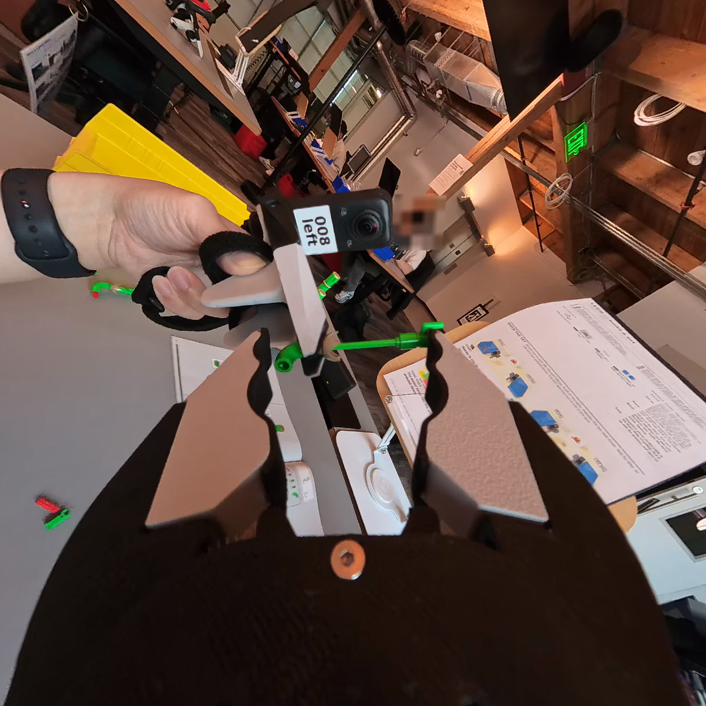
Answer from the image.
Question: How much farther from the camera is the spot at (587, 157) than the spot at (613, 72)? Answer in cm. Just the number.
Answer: 98.7

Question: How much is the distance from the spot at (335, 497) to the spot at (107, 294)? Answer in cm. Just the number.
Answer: 42.4

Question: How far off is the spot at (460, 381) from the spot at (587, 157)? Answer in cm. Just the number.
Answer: 519.2

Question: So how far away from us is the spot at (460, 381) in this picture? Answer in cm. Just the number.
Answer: 9.7

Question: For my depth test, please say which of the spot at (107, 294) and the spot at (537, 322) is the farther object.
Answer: spot at (537, 322)

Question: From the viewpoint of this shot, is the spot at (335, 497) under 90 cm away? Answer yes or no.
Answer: yes

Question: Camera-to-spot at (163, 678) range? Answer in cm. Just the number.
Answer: 3.9

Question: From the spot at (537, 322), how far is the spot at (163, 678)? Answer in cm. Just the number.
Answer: 56.7

